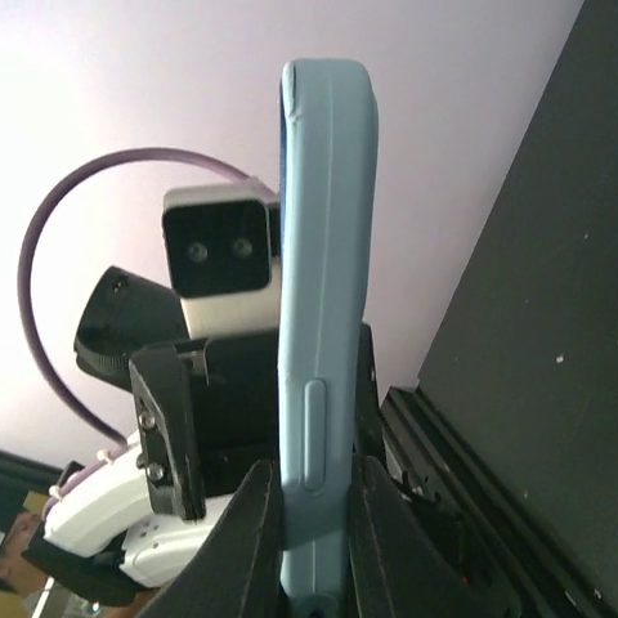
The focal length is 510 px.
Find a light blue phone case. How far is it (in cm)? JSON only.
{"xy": [328, 103], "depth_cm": 6.8}
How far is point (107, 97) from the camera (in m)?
0.62
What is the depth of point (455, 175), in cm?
68.3
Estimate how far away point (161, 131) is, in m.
0.63
